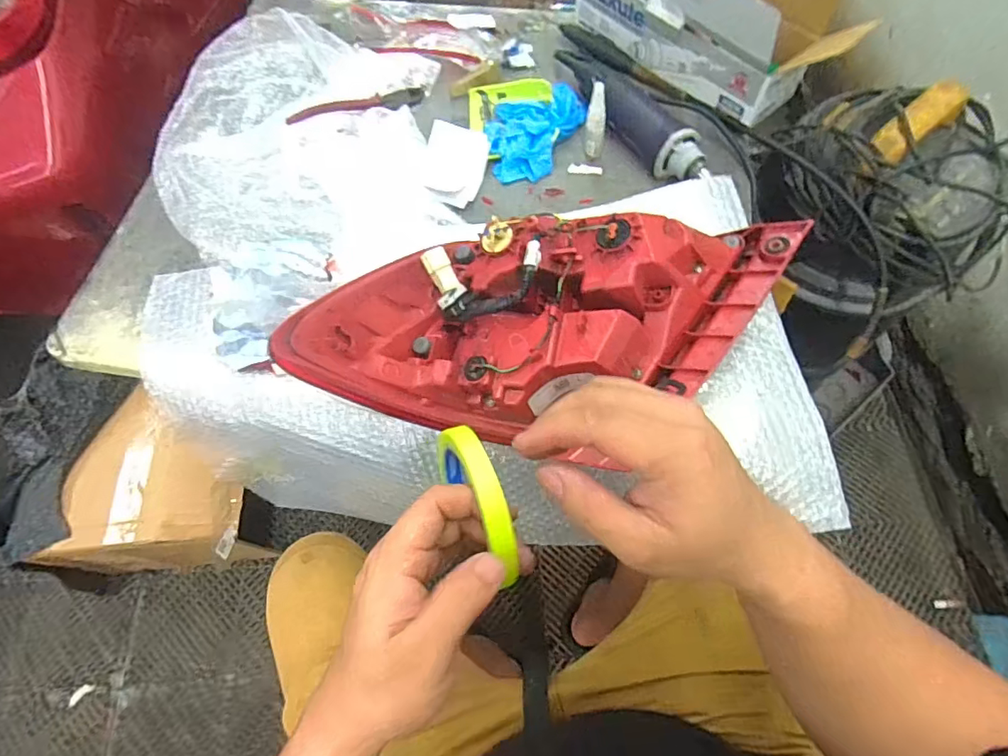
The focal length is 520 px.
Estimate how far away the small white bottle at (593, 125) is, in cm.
64.0
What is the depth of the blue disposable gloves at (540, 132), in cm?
68.7
